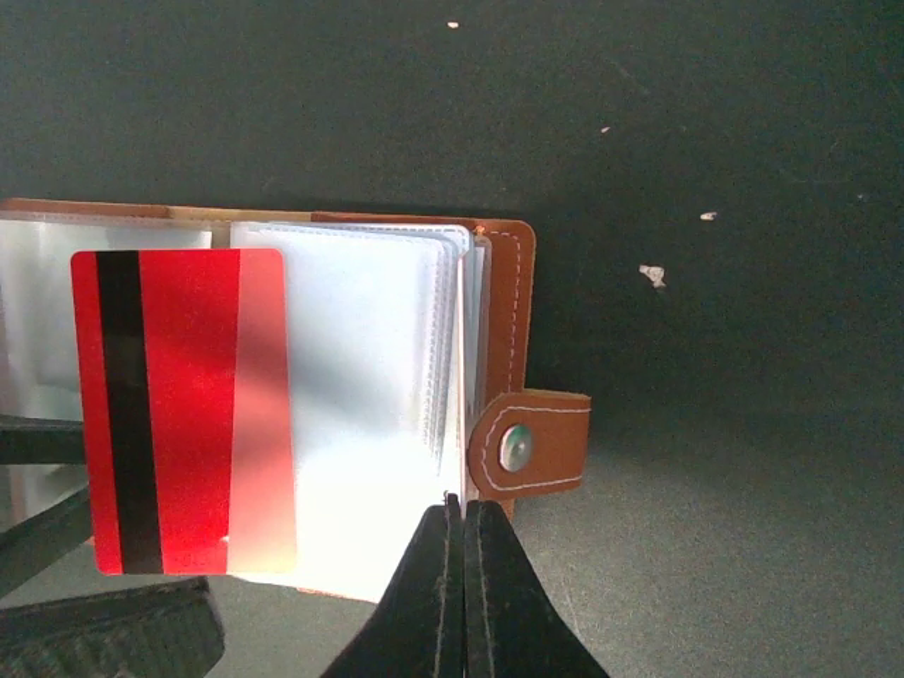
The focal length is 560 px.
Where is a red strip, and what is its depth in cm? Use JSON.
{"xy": [189, 288], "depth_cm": 13.4}
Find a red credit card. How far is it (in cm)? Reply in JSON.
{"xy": [180, 328], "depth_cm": 13.6}
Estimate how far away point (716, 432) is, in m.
0.132
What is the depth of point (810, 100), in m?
0.123
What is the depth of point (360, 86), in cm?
14.5
